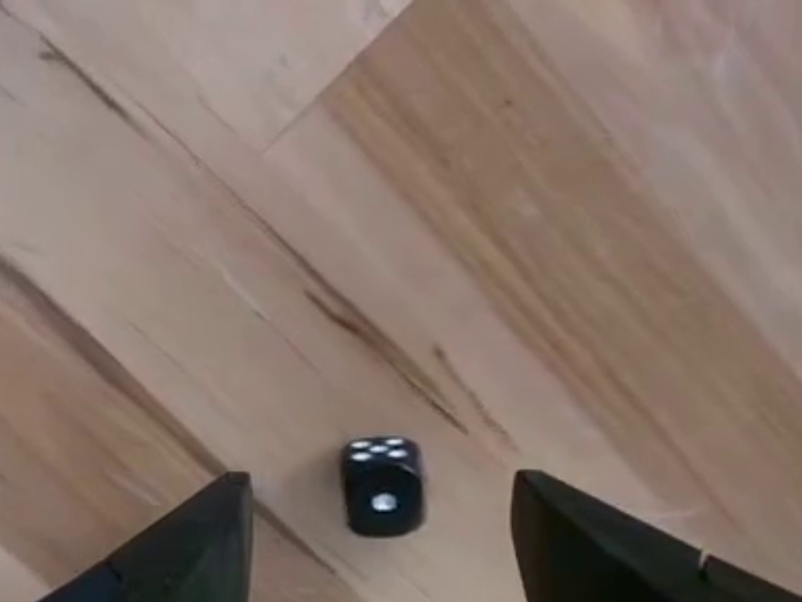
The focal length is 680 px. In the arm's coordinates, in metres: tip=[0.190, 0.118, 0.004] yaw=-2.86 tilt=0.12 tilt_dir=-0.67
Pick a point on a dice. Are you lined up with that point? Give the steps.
Dice: pixel (382, 459)
Spot straight below the gripper: (392, 474)
Gap right in the image ≈ -0.002 m
Gap up in the image ≈ 0.002 m
Image right, in the arm's axes = (cos(yaw), sin(yaw)) = (cos(-2.86), sin(-2.86)) = (-0.961, -0.278)
Image up, in the arm's axes = (-sin(yaw), cos(yaw)) = (0.278, -0.961)
Move = gap right × image right + gap up × image up = -0.002 × (-0.961, -0.278) + 0.002 × (0.278, -0.961) = (0.002, -0.001) m
Goal = tip + move = (0.190, 0.118) + (0.002, -0.001) = (0.192, 0.117) m
Distance to move = √(0.002² + (-0.001)²) = 0.002 m
Lined up (within 0.02 m)? 0.002 < 0.02, so yes
